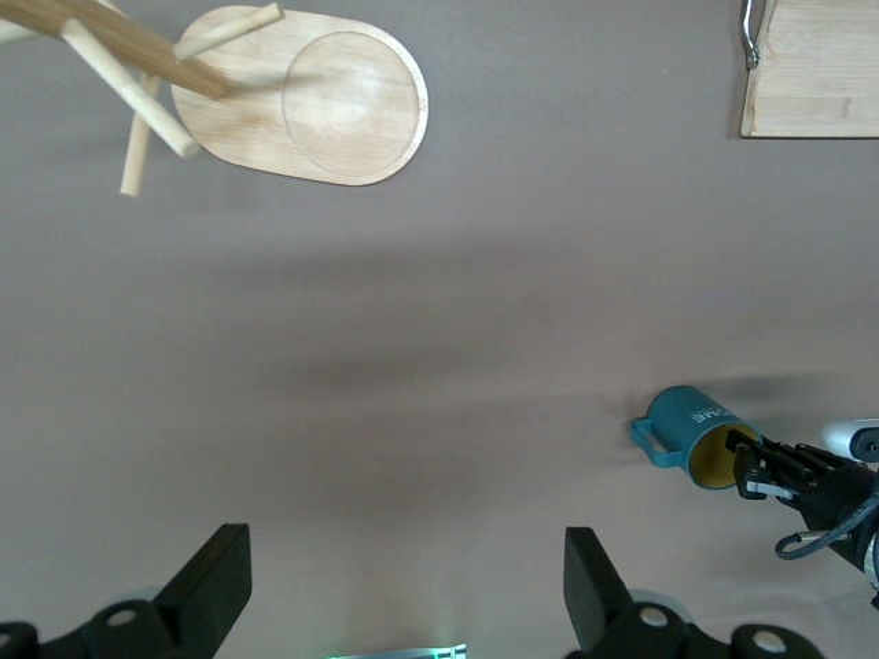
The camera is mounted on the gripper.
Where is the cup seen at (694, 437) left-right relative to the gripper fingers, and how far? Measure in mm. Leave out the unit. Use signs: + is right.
258
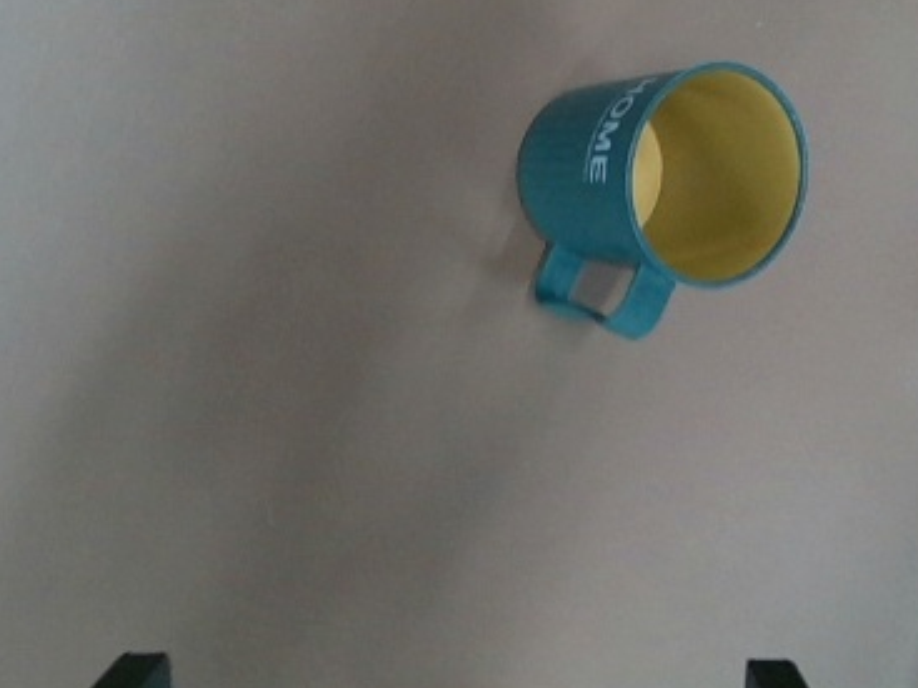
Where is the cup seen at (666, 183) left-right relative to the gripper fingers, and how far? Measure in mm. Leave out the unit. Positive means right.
73
